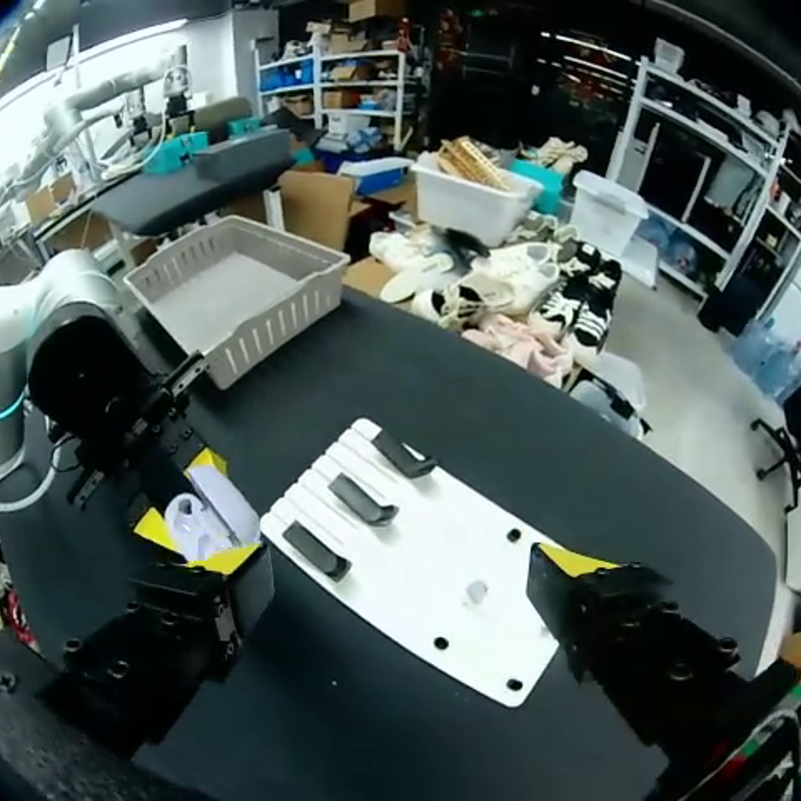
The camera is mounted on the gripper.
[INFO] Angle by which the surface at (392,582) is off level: 1 degree
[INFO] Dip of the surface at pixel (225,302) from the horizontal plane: 0 degrees
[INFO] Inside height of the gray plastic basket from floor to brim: 80 mm
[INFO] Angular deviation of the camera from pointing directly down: 37 degrees
